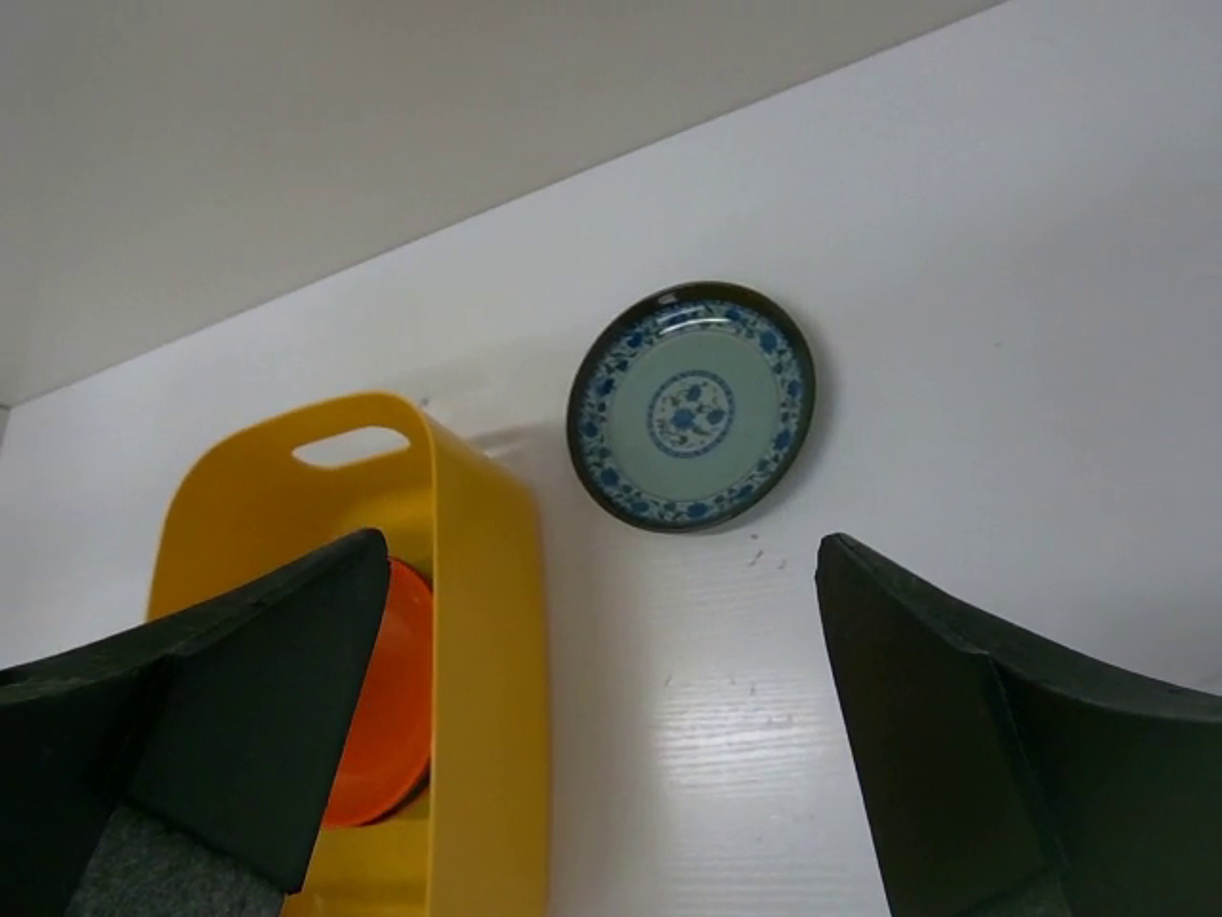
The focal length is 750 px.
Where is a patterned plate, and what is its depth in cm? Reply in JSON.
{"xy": [694, 392], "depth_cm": 44.0}
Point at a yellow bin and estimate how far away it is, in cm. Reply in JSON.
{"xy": [464, 854], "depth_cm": 32.2}
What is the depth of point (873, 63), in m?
0.455
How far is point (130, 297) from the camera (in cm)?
63.0
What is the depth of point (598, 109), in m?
0.487
